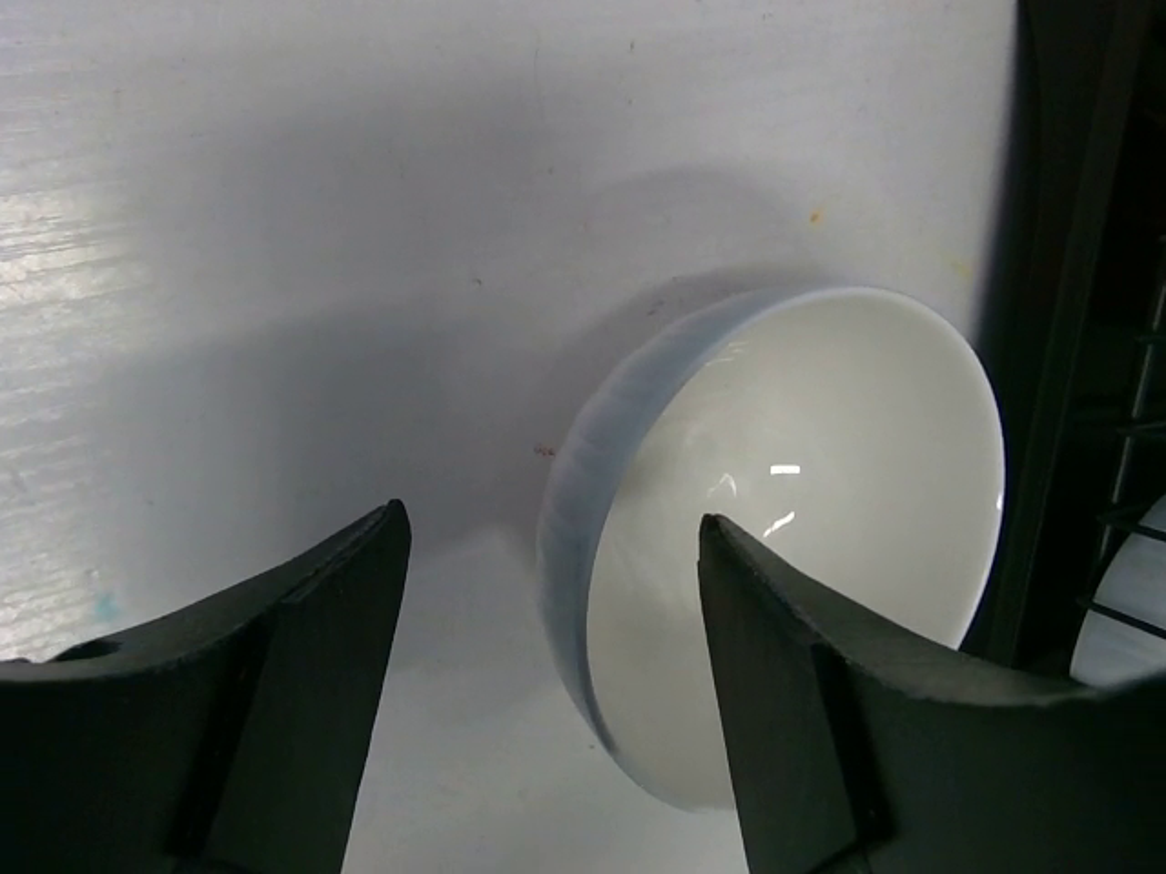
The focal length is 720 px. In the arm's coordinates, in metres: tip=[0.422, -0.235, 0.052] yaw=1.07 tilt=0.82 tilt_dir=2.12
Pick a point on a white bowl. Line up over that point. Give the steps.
White bowl: at (738, 405)
Where the gripper would land: (552, 526)
Error right in the image ≈ 0.069 m
Error up in the image ≈ 0.018 m
Image right, in the arm's axes = (cos(yaw), sin(yaw)) = (cos(1.07), sin(1.07)) = (0.480, 0.877)
Image up, in the arm's axes = (-sin(yaw), cos(yaw)) = (-0.877, 0.480)
Move = error right · image right + error up · image up = 0.069 · (0.480, 0.877) + 0.018 · (-0.877, 0.480) = (0.017, 0.069) m
New position = tip + move = (0.422, -0.235) + (0.017, 0.069) = (0.439, -0.166) m
Distance to move = √(0.017² + 0.069²) = 0.071 m
Lined up to begin with (within 0.02 m)? 0.071 ≥ 0.02, so no
